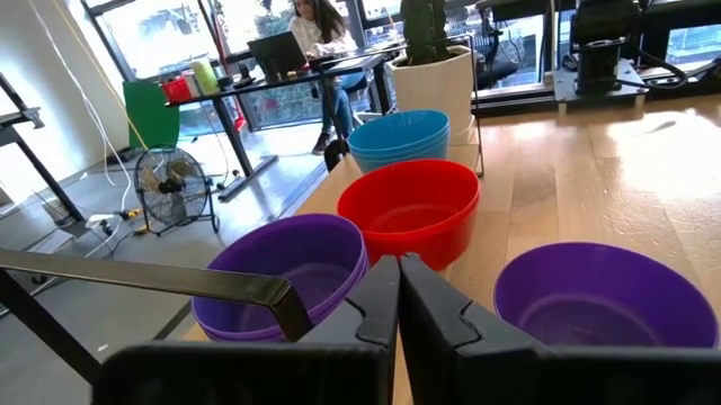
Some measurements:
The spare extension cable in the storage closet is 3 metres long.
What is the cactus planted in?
The cactus is in a pale, cream-coloured pot.
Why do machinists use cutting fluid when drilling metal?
It cools and lubricates the cutting edge, which helps the bit last longer and cut more cleanly.
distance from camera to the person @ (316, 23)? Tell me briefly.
Close to 2.82 m.
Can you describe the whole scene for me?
Your gripper reaches over a light wooden surface holding purple, red and blue plastic bowls, with a cactus in a pale pot further back. Beyond it, someone sits at a desk with a laptop near large windows, and a black fan stands on the grey floor.
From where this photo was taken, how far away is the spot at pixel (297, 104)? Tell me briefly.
Its depth is about 3.77 m.
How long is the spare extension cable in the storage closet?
3 metres
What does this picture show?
It shows colourful plastic bowls on a wooden surface in front of your dark gripper, with a bright workspace behind them.
